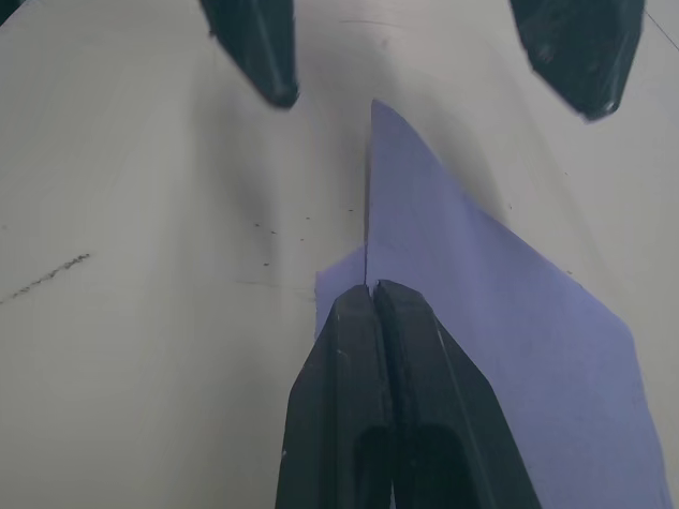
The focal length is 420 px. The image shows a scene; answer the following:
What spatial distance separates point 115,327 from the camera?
0.09 metres

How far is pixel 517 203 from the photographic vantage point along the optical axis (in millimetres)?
150

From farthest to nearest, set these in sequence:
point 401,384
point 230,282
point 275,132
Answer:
1. point 275,132
2. point 230,282
3. point 401,384

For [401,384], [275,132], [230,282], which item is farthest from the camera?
[275,132]

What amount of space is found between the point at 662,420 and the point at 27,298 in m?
0.16

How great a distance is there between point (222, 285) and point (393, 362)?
0.05 m

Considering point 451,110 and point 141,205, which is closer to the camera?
point 141,205

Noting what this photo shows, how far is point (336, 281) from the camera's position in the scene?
0.362ft

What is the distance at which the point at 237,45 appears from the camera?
0.08 metres

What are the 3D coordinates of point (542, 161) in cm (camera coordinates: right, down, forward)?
(8.4, -3.9, 17.3)

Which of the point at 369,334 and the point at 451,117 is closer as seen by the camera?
the point at 369,334

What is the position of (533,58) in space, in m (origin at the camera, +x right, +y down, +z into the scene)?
(0.045, -0.046, 0.097)

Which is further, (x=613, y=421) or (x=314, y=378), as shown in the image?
(x=613, y=421)

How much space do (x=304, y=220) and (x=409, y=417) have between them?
0.227 ft

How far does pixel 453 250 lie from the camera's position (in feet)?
0.41

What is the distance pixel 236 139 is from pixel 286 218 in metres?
0.03

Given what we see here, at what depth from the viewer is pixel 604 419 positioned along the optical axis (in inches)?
4.43

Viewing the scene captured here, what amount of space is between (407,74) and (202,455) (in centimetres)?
15.6

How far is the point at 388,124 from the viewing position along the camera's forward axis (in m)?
0.15

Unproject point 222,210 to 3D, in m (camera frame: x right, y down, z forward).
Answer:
(-0.031, -0.012, 0.113)

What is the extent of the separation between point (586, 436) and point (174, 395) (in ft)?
0.34

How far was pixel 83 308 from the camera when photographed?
91 mm

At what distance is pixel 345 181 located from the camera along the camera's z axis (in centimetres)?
12.8
